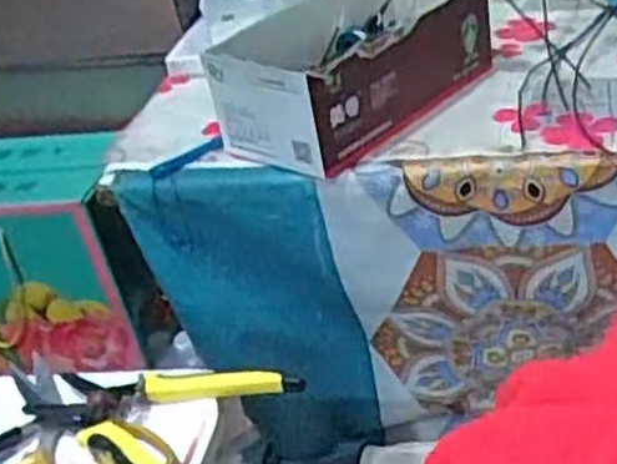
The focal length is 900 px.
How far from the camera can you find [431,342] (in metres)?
0.877

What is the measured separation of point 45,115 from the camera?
1136mm

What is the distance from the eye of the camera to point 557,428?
262 mm

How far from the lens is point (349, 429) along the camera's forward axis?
97.9 cm

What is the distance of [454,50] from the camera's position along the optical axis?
83.9 centimetres

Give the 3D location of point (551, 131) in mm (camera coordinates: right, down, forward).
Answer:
(207, -86, 755)

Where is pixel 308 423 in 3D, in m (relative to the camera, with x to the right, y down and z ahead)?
(0.001, 0.204, 0.958)

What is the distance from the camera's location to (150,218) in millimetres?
827

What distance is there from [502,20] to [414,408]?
1.405ft

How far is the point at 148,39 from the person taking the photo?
1.040 m

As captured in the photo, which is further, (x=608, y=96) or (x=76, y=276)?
(x=76, y=276)

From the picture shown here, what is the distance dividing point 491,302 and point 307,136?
23.1 cm

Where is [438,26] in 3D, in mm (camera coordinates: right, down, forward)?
(117, -183, 814)

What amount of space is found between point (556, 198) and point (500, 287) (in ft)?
0.362

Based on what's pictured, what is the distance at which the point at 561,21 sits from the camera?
0.948 m

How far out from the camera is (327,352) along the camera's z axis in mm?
915

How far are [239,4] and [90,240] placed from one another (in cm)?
28.8

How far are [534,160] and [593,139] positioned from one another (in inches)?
2.28

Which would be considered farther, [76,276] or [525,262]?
[76,276]

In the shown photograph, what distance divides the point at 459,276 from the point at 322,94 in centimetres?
20.9
